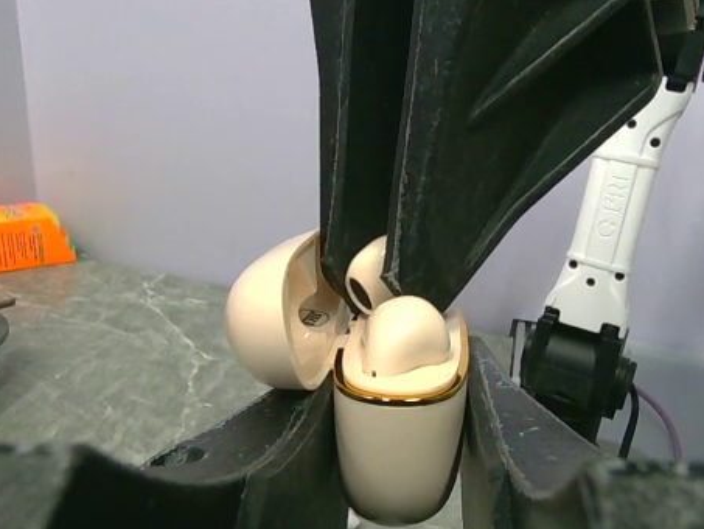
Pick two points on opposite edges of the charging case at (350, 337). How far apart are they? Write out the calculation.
Physical size ~ 4.8 cm
Opposite edges: (280, 246), (454, 473)
Apparent size = sqrt((454 - 280)**2 + (473 - 246)**2) = 286 px
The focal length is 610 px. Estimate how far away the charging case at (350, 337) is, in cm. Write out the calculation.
Distance = focal length * physical size / apparent size = 610 * 4.8 / 286 = 10.2 cm
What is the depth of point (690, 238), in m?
0.752
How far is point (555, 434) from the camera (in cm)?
8.8
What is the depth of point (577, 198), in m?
0.755
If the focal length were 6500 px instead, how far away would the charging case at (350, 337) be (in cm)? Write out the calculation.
Distance = focal length * physical size / apparent size = 6500 * 4.8 / 286 = 109.1 cm
